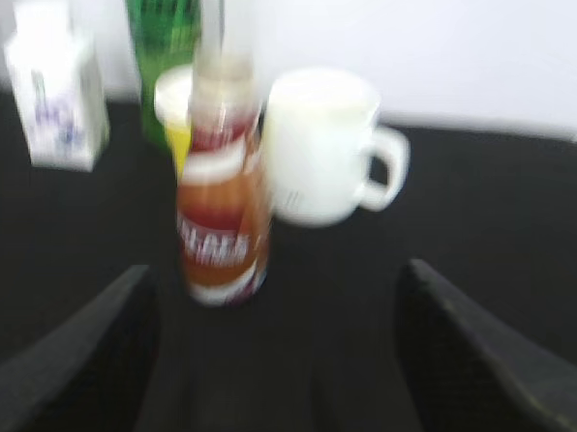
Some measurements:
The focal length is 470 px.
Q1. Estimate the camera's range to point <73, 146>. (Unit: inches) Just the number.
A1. 14.0

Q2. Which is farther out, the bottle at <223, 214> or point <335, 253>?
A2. point <335, 253>

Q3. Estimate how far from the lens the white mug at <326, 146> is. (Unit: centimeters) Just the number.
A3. 30.2

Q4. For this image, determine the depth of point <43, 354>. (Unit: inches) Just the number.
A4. 2.9

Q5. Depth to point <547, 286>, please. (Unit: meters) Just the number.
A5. 0.291

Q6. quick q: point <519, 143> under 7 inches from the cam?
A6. no

